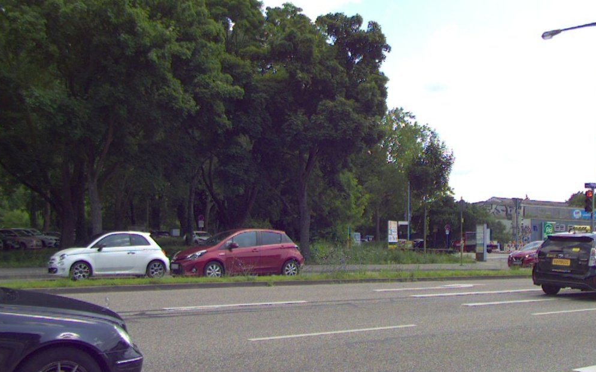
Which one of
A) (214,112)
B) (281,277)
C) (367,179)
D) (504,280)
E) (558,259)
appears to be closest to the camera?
(558,259)

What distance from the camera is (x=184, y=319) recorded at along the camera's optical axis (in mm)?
8739

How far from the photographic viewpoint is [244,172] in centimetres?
2919

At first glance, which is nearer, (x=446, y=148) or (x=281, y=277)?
(x=281, y=277)

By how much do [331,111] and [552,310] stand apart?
16.1 meters

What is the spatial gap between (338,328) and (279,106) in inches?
874

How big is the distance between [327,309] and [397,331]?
215 centimetres

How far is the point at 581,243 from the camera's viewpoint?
13496mm

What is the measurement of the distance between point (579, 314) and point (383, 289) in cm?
431

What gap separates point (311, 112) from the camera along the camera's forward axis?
3105cm

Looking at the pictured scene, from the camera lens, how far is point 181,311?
31.7 feet

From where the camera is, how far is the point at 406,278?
55.5ft

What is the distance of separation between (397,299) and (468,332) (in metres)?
3.64

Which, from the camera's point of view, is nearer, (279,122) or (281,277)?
(281,277)

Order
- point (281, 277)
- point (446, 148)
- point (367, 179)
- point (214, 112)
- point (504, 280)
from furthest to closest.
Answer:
point (367, 179) > point (446, 148) > point (214, 112) > point (504, 280) > point (281, 277)

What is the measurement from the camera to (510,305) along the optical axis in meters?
11.3

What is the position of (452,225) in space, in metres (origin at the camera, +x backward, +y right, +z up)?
(-74.54, 19.32, -4.89)

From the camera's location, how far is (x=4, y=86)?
23177 millimetres

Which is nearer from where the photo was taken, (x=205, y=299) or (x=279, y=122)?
(x=205, y=299)

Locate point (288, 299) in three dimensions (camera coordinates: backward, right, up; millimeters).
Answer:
(-11240, -180, -2118)

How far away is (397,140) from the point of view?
7206 cm

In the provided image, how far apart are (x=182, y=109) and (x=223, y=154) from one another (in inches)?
193

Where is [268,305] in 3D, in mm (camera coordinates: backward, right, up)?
(-10461, -537, -2075)
